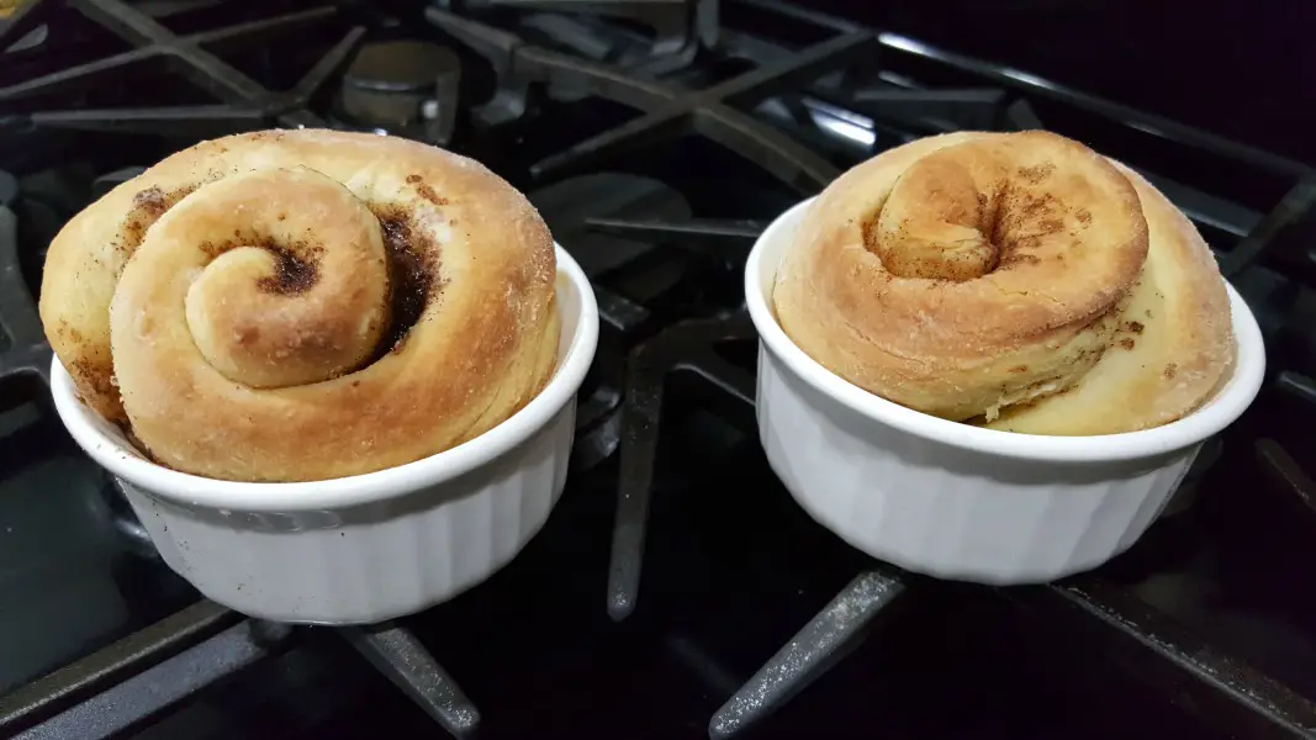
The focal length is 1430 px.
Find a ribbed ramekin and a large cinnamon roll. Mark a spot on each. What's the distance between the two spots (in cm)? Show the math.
Ribbed ramekin: pixel (359, 512), depth ≈ 26.0 cm
Large cinnamon roll: pixel (306, 305), depth ≈ 25.8 cm
Difference across the image ≈ 3.9 cm
Depth difference = 26.0 - 25.8 = 0.2 cm
Total distance = √(difference across the image² + depth difference²) = √(3.9² + 0.2²) = 3.9 cm
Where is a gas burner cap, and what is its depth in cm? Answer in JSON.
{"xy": [401, 89], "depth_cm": 46.6}
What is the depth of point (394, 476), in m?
0.254
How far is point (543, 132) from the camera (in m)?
0.468
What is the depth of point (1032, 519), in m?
0.281
